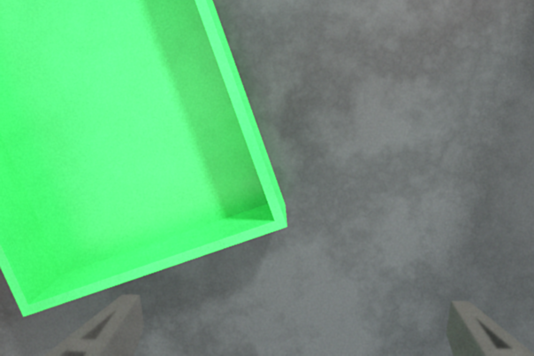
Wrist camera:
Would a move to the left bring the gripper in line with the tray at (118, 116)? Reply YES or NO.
YES
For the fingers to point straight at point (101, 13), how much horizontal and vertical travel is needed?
left: 9.9 centimeters and up: 4.4 centimeters
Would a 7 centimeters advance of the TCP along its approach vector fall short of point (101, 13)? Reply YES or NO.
YES
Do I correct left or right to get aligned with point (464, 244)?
right
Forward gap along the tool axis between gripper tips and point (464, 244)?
about 14.3 centimeters
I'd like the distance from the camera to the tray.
about 22.5 centimeters
